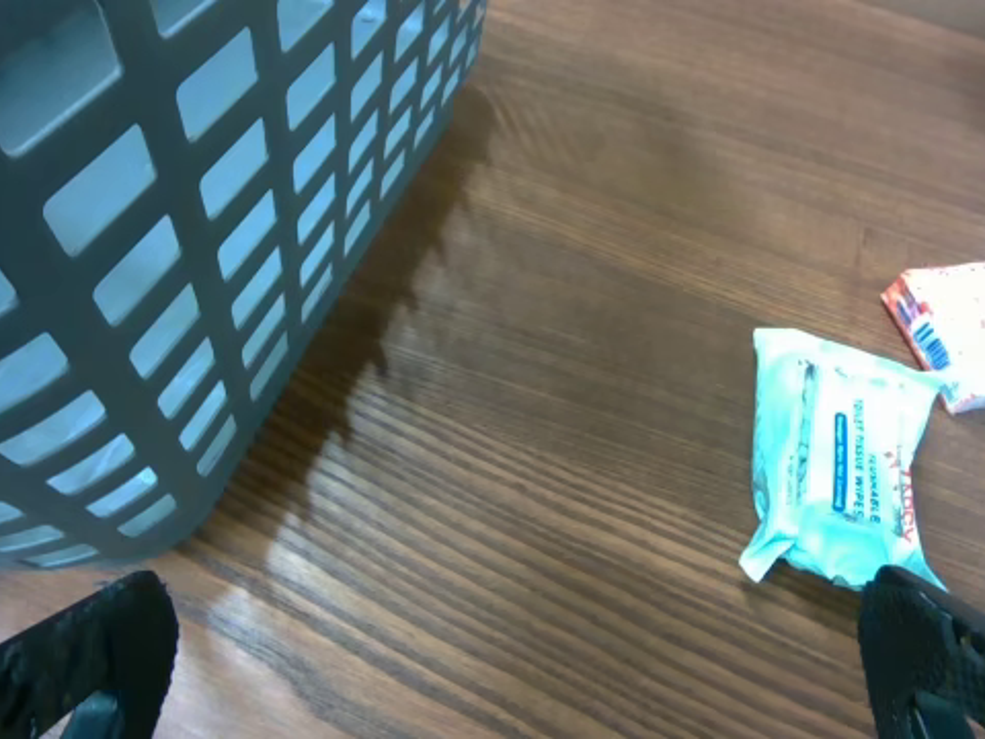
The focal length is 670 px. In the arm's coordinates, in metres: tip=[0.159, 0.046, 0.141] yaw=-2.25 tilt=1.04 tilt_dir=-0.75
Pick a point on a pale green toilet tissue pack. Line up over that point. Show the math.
Pale green toilet tissue pack: at (844, 401)
Going straight down, the gripper lands at: (459, 720)
Gap right in the picture ≈ 0.153 m
Gap up in the picture ≈ 0.118 m
Picture right, in the arm's axes = (cos(yaw), sin(yaw)) = (cos(-2.25), sin(-2.25)) = (-0.628, -0.778)
Picture up, in the arm's axes = (-sin(yaw), cos(yaw)) = (0.778, -0.628)
Move = gap right * picture right + gap up * picture up = 0.153 * (-0.628, -0.778) + 0.118 * (0.778, -0.628) = (-0.004, -0.193) m
New position = tip + move = (0.159, 0.046) + (-0.004, -0.193) = (0.155, -0.147) m
Distance to move = sqrt((-0.004)^2 + (-0.193)^2) = 0.193 m
Lined up to begin with (within 0.02 m)? 0.193 >= 0.02, so no
